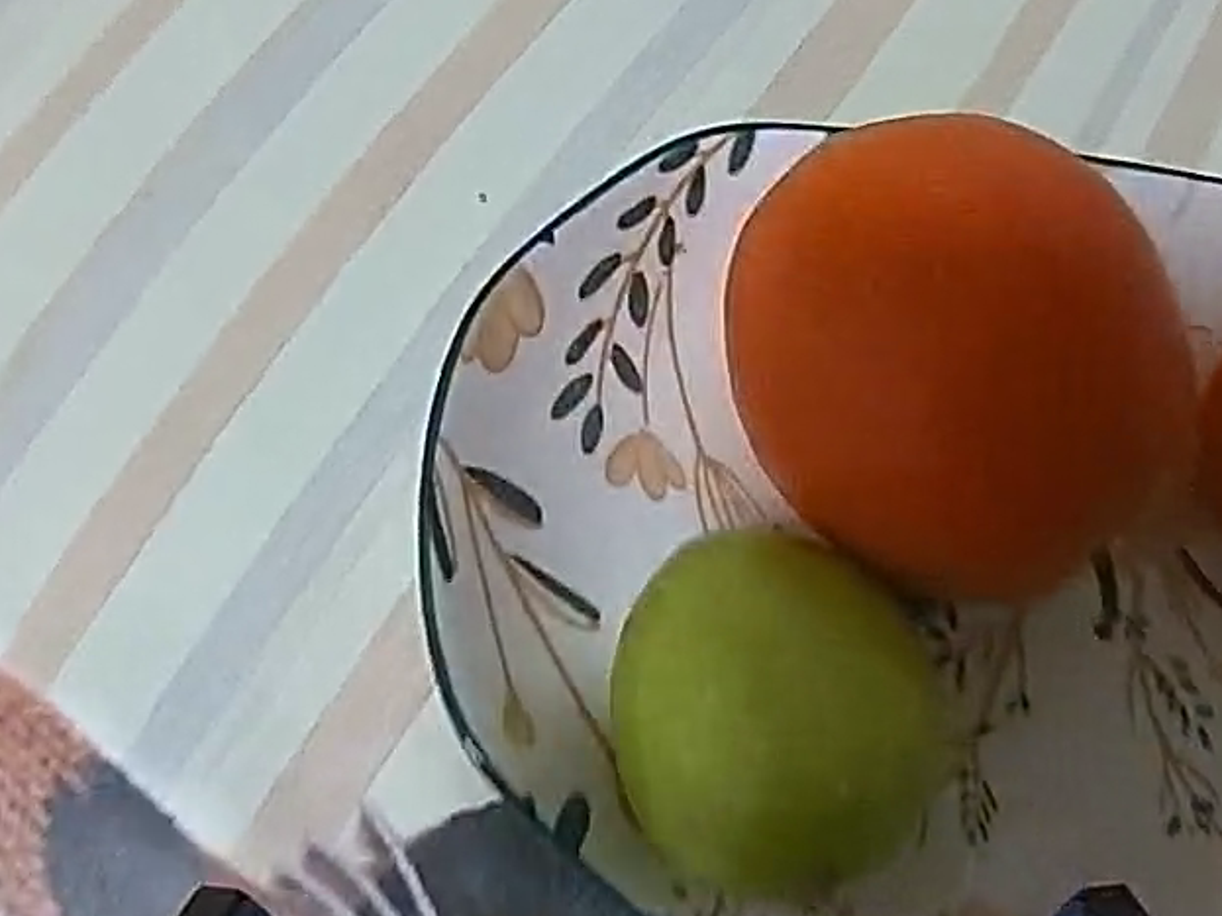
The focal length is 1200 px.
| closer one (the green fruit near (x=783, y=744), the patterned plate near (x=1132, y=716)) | The green fruit |
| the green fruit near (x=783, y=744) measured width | 5.2 centimetres |
